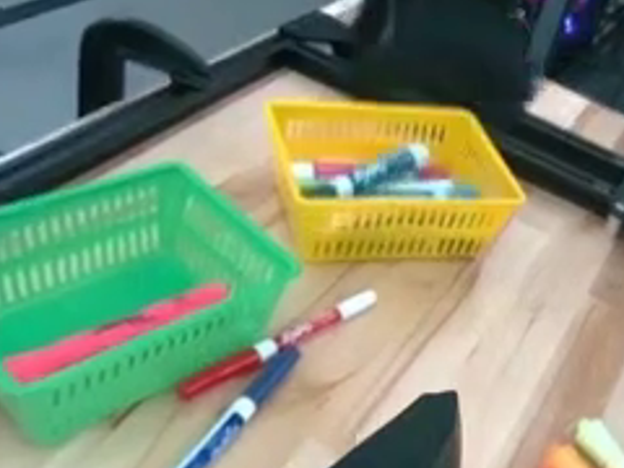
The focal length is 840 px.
**Question:** Looking at this photo, what's the depth of point (315, 45)?
A) 1562mm
B) 747mm
**Answer:** B)

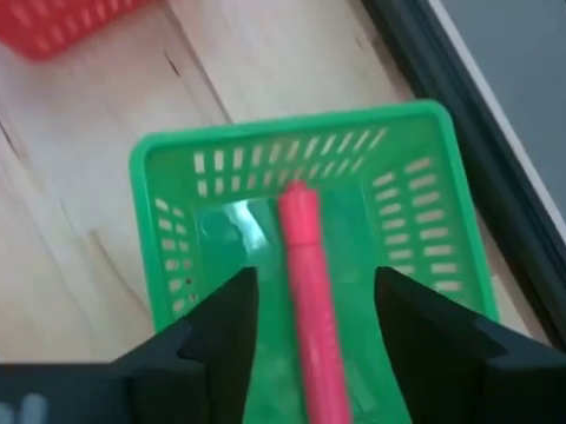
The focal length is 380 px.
**Question:** Looking at this photo, what's the depth of point (339, 218)?
A) 186mm
B) 127mm
**Answer:** A)

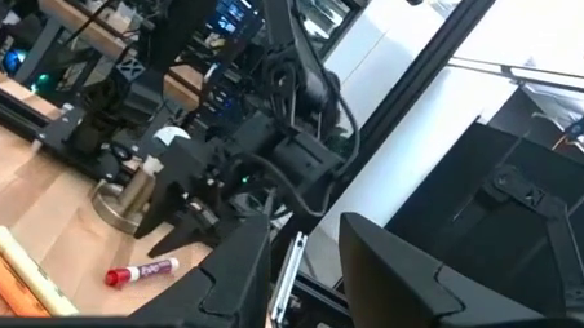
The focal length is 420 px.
**Question:** Looking at this photo, what's the depth of point (421, 190)?
A) 6955mm
B) 3227mm
**Answer:** B)

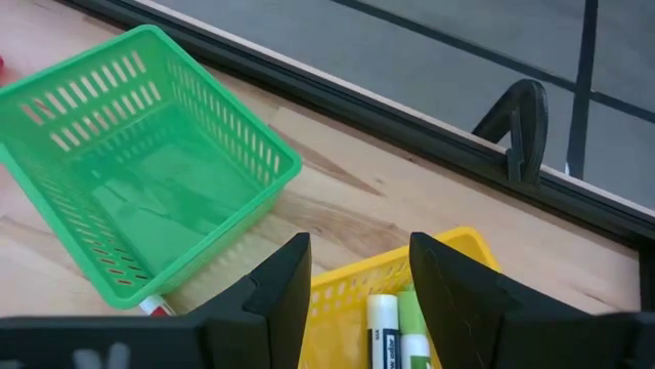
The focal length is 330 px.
**Question:** Looking at this photo, what's the depth of point (81, 231)?
A) 115mm
B) 168mm
C) 245mm
**Answer:** B)

